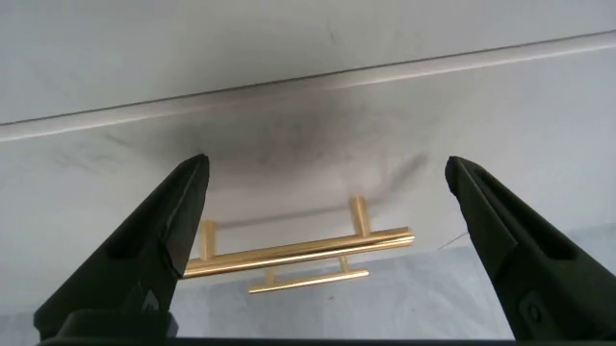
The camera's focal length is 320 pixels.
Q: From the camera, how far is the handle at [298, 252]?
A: about 21.9 cm
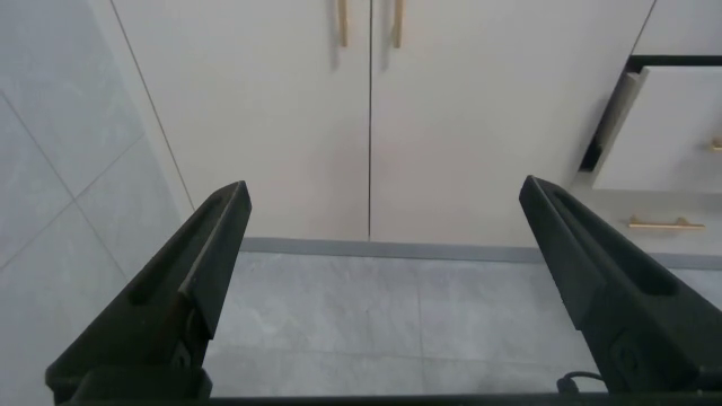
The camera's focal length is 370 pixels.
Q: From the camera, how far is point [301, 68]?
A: about 62.5 cm
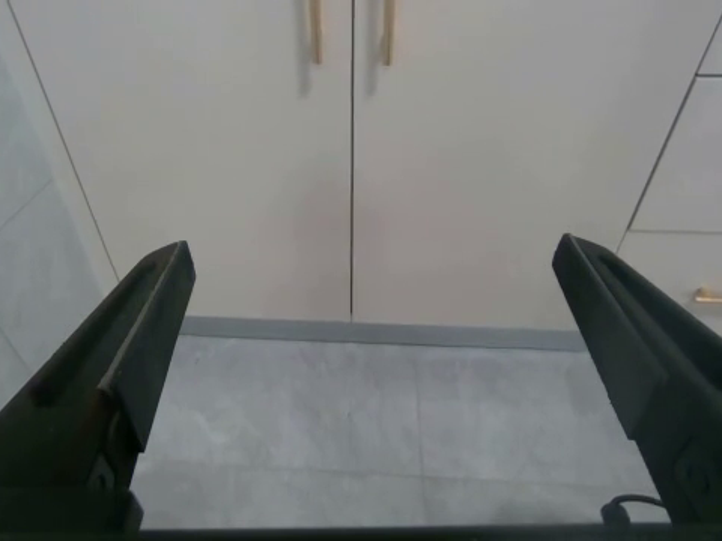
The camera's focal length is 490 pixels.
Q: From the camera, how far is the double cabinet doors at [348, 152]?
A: about 68.1 cm
